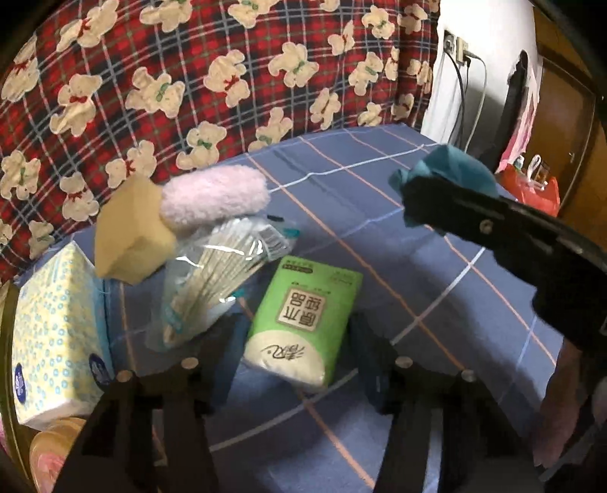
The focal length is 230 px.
The fluffy pink-white roll at (214,199) lies at a distance from pixel (435,187) of about 117 mm.
The yellow sponge at (131,235) sits 118 mm from the camera.
The distance from the camera to the fluffy pink-white roll at (214,199) comes out to 131 mm.
The range from the camera to the green tissue pack at (304,322) is 111 mm.
The camera sees pixel (220,414) at a depth of 103 mm.
Between pixel (435,187) and pixel (373,273), the one closer to the camera is pixel (435,187).
Depth-wise, pixel (340,220) exceeds pixel (281,237) by 50 mm.
Ranking pixel (176,88) and pixel (418,209) by depth, the farther comes out as pixel (176,88).
